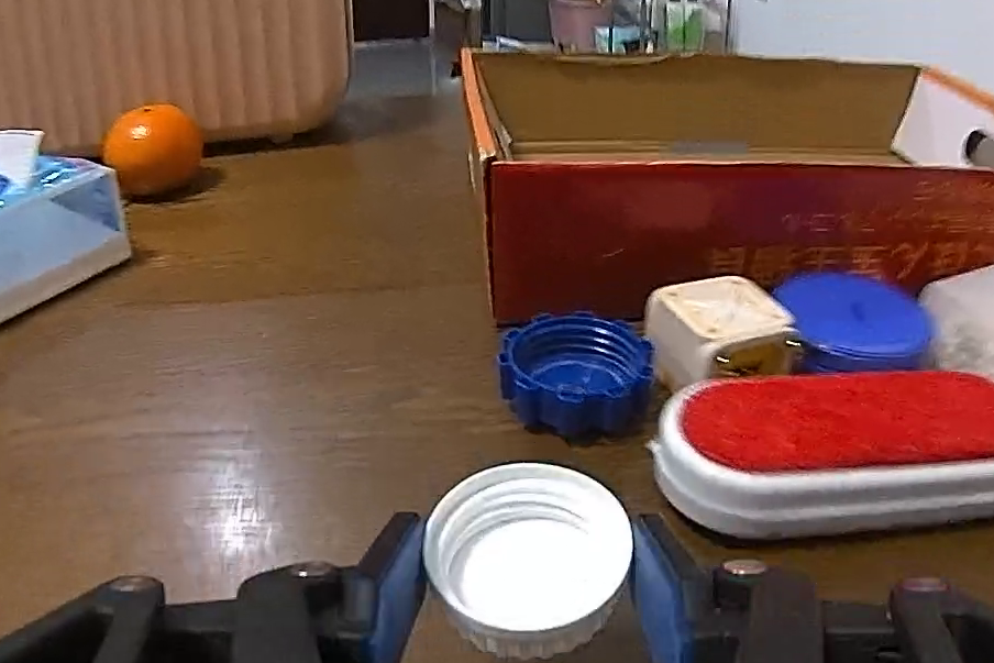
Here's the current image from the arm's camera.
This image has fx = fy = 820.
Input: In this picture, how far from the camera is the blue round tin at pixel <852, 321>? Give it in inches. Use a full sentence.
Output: The blue round tin at pixel <852, 321> sits 11.5 in from the camera.
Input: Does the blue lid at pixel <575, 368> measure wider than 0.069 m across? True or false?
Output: false
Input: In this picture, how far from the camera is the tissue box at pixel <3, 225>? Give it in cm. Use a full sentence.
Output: Measured from the camera, the tissue box at pixel <3, 225> is 32.6 cm away.
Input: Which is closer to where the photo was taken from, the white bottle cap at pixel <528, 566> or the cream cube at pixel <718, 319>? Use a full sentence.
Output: Between the white bottle cap at pixel <528, 566> and the cream cube at pixel <718, 319>, the lens is nearest to the white bottle cap.
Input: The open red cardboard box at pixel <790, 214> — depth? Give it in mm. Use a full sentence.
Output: The open red cardboard box at pixel <790, 214> is at a depth of 326 mm.
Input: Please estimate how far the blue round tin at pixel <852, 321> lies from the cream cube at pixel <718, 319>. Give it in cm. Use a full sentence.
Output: distance from the blue round tin at pixel <852, 321> to the cream cube at pixel <718, 319> is roughly 5.5 cm
